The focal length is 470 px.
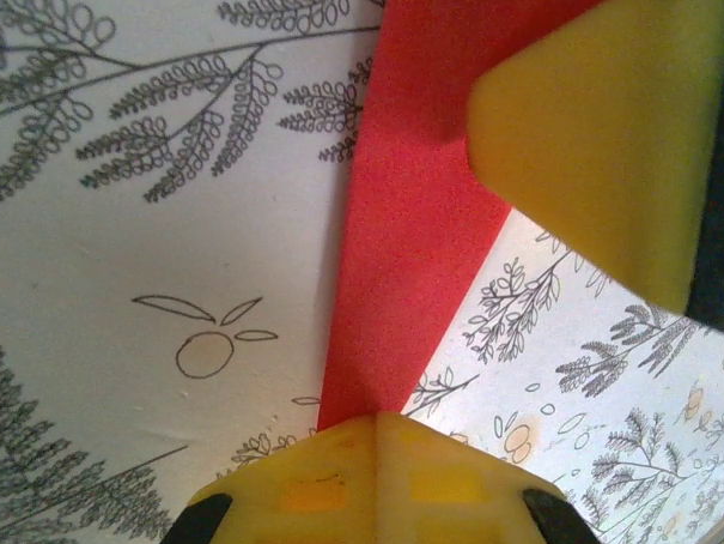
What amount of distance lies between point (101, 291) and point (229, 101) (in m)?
0.03

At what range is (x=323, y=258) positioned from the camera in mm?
78

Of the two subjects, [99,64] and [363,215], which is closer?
[99,64]

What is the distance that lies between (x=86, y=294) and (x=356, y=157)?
0.04 meters

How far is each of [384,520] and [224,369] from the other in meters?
0.03

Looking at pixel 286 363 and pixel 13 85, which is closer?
pixel 13 85

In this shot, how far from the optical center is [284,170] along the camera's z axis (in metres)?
0.07

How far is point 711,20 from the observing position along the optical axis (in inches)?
1.54

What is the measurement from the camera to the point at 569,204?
5.7 centimetres

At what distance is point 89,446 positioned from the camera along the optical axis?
0.07 meters

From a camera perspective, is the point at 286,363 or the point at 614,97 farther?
the point at 286,363

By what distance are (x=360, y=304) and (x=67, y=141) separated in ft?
0.16

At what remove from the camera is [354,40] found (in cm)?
6.9

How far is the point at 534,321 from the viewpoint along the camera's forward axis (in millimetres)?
111

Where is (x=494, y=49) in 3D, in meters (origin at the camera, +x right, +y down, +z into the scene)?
(0.022, -0.037, 0.078)

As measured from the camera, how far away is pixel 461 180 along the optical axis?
0.274ft

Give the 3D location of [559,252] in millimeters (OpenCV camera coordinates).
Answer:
(46, -5, 108)

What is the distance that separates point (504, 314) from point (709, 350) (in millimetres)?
116

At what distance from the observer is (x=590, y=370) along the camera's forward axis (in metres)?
0.13

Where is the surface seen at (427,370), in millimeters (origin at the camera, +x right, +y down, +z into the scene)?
(14, 21, 98)

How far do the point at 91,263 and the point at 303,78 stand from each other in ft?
0.13
